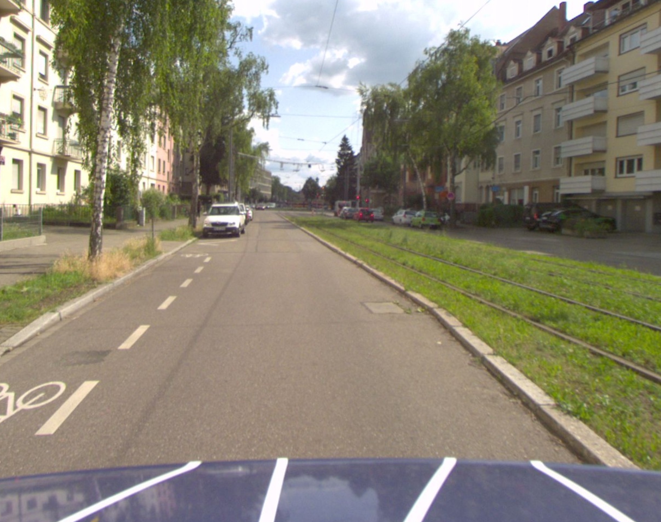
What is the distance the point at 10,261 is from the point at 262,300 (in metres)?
7.26

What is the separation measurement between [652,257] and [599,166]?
2104cm

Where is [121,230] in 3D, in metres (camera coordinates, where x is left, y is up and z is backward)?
(10.14, 1.47, -22.87)

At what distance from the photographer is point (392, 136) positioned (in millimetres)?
44655

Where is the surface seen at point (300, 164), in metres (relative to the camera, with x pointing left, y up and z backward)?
(4.10, 12.17, -60.86)

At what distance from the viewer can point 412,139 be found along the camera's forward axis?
4481 centimetres

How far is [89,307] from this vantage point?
299 inches

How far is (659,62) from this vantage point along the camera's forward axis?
31.7 m

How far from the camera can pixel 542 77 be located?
44.1 m

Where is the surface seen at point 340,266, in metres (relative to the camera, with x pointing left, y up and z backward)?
(-0.18, -0.10, -12.96)

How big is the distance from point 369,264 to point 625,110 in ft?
100

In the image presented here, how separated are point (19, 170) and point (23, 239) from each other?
13.8 m

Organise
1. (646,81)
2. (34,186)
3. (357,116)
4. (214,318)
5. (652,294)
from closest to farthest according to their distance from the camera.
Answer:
(214,318) < (652,294) < (34,186) < (646,81) < (357,116)

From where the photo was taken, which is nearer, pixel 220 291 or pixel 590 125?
pixel 220 291

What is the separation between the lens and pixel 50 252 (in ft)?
44.5

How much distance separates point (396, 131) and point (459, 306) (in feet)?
127

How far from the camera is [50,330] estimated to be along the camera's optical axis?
6243mm

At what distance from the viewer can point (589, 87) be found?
125 feet

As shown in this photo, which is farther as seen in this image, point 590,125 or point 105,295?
point 590,125

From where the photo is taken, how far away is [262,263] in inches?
533

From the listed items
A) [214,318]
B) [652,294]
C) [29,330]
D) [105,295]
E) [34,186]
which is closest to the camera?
[29,330]

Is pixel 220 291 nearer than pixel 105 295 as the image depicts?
No

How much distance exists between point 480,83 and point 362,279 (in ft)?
96.6
